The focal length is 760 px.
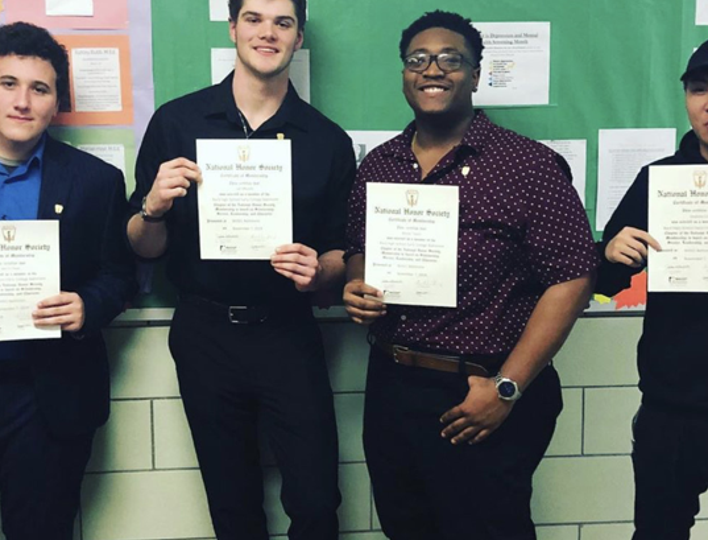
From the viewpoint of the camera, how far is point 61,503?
70.7 inches

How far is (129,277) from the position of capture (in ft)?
6.16

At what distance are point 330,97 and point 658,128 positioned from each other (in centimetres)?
90

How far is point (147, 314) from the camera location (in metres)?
2.04

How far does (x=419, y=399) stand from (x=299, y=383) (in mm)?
326

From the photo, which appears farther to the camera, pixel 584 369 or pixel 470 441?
pixel 584 369

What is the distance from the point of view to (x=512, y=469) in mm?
1619

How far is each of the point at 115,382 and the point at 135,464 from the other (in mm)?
238

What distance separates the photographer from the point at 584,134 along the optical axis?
2.04 meters

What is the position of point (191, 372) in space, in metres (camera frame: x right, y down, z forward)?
(-0.39, 0.25, 1.83)

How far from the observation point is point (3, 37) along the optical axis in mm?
1736

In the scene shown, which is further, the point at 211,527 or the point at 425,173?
the point at 211,527

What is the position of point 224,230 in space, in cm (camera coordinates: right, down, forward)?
(-28, -9, 167)

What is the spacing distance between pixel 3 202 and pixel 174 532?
1.03m

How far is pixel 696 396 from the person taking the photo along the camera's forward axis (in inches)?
62.5

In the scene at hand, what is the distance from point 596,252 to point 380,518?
31.5 inches

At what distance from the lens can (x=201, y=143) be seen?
165cm

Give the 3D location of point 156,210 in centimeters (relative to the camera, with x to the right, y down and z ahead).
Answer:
(-44, -13, 169)

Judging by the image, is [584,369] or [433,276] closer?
[433,276]

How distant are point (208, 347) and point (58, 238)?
1.37 feet

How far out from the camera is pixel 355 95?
2008mm
